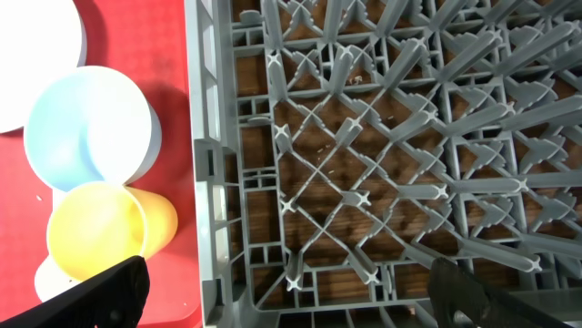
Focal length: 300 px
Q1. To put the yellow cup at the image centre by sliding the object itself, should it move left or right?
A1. right

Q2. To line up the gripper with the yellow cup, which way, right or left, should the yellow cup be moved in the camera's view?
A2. right

